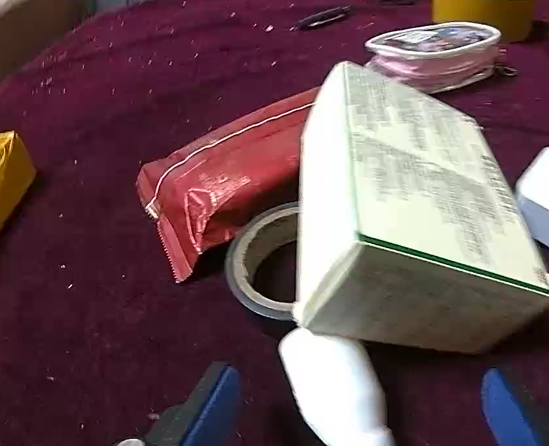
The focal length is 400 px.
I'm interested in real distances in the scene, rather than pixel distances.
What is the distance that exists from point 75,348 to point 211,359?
2.86 inches

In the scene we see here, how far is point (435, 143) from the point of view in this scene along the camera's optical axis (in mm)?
130

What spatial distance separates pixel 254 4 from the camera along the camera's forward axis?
18.01 inches

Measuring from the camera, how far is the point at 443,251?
0.308ft

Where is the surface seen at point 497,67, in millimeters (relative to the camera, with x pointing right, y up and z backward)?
(171, 131, -268)

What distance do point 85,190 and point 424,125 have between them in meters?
0.214

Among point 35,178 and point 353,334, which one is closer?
point 353,334

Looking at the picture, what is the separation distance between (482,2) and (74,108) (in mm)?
393

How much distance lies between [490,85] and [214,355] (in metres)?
0.256

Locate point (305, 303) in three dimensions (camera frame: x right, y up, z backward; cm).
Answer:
(0.8, -2.2, -10.8)

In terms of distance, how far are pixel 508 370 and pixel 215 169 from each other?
155 mm

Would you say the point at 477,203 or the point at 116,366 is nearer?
the point at 477,203

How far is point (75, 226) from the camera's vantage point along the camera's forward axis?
0.225 metres

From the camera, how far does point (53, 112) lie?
0.366 metres

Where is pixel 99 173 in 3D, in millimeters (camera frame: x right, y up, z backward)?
(-123, 36, -258)

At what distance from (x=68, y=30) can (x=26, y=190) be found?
63.55 inches

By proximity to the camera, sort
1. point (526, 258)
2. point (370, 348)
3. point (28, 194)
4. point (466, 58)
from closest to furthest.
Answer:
point (526, 258) < point (370, 348) < point (466, 58) < point (28, 194)

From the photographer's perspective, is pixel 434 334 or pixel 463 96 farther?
pixel 463 96

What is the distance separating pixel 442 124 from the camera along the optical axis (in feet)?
0.470

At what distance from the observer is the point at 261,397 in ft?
0.440

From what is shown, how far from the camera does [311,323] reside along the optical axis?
0.110m

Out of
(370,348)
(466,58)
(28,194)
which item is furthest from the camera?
(28,194)

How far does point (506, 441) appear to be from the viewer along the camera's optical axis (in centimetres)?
7.5
